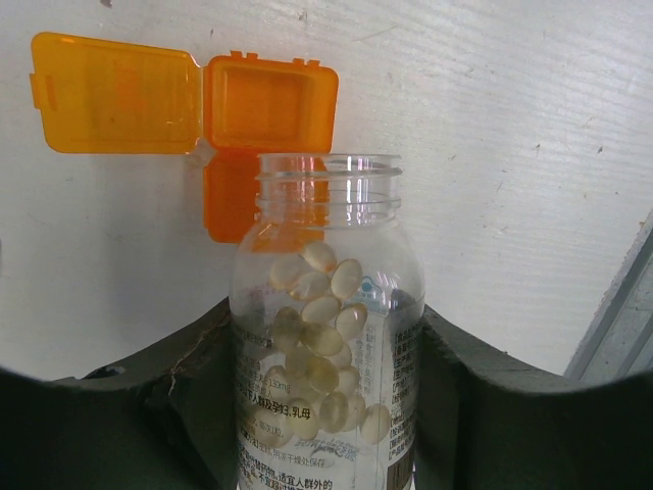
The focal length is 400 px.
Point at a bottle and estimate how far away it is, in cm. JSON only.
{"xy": [328, 291], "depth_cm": 9.2}
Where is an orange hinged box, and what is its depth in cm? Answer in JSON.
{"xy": [107, 96], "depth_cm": 10.4}
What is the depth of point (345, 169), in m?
0.097
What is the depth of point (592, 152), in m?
0.166
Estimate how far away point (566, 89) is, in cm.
15.4
